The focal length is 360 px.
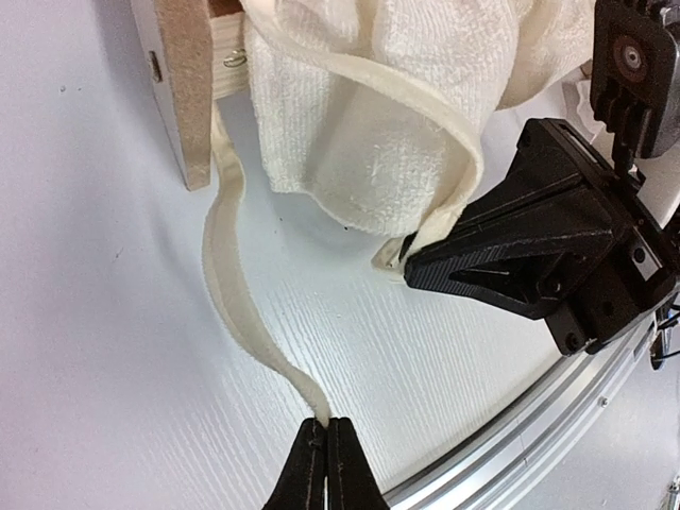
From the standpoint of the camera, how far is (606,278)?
118mm

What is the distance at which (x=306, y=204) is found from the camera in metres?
0.217

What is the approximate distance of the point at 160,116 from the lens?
0.193 meters

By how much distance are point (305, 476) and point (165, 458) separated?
16.0 cm

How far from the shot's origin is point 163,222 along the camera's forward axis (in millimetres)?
189

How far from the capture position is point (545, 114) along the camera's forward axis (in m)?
0.308

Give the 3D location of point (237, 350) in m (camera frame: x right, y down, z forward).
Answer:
(-0.052, 0.057, 0.195)

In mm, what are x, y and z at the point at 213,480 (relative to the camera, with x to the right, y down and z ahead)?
(-70, 140, 180)

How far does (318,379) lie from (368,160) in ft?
0.490

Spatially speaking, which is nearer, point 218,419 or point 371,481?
point 371,481

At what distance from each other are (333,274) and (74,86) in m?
0.208

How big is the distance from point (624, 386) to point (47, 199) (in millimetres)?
561

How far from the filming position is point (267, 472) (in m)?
0.191

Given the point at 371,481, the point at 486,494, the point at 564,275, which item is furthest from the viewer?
the point at 486,494

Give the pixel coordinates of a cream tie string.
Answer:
(230, 276)

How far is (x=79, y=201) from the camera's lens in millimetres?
174

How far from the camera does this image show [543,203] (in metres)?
0.113
